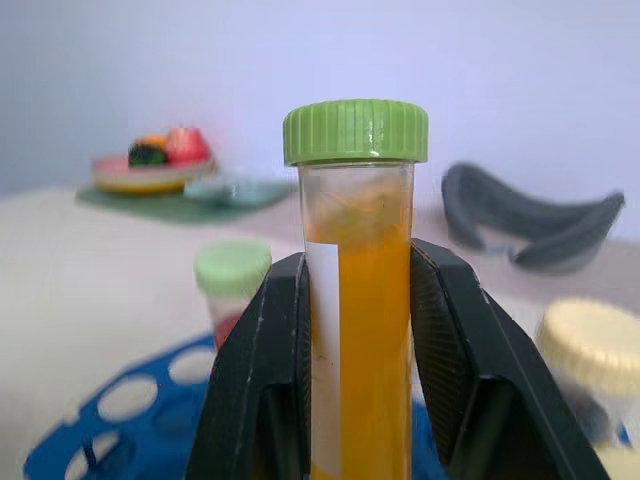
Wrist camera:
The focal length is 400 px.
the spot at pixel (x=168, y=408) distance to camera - 187 mm
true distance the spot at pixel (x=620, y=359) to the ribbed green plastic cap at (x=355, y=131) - 114 mm
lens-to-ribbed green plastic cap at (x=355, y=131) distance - 78 mm
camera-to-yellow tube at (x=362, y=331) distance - 85 mm
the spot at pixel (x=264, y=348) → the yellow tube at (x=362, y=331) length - 29 mm
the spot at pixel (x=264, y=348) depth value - 62 mm
